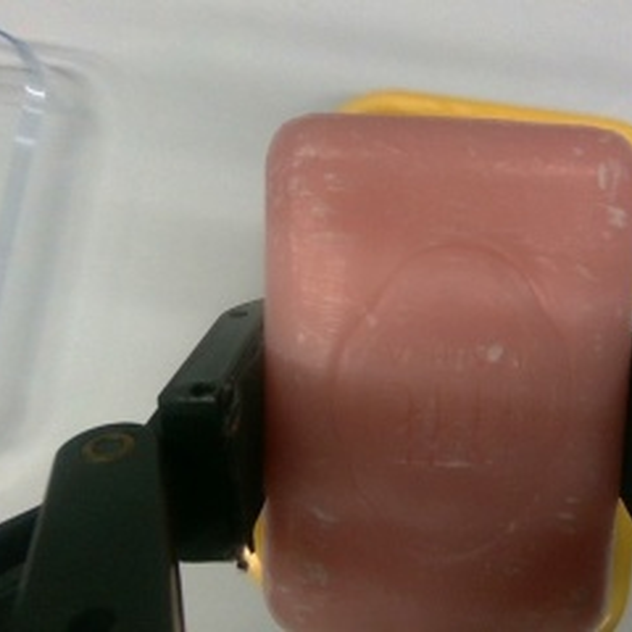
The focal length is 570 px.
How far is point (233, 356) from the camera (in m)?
0.076
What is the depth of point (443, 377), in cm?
6.7
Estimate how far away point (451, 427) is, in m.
0.068
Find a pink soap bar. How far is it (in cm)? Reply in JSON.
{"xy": [456, 227], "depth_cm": 6.5}
